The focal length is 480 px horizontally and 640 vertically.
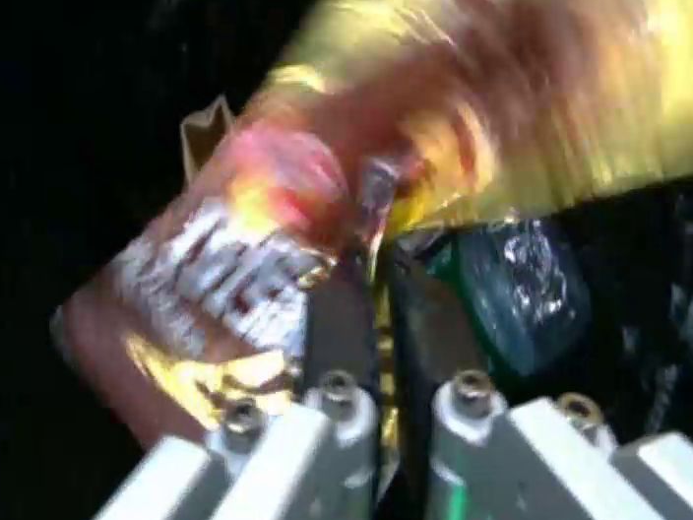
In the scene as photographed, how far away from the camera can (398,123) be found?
129 mm

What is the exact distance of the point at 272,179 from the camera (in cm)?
12.7

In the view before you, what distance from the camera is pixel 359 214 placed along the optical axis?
12.8 cm

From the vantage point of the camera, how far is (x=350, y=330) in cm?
10.4

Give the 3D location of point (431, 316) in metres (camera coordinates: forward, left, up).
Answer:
(0.111, -0.020, -0.010)

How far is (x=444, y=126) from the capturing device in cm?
13.0

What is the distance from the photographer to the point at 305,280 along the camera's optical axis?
0.12m

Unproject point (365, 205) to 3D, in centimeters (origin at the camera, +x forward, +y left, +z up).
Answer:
(12.8, -0.5, 1.1)

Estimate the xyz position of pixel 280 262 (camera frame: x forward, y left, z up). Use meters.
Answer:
(0.124, 0.017, 0.000)

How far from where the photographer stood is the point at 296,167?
0.13m

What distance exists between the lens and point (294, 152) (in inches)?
5.00

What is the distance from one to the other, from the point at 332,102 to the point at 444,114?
0.03 meters

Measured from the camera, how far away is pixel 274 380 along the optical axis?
0.383 feet
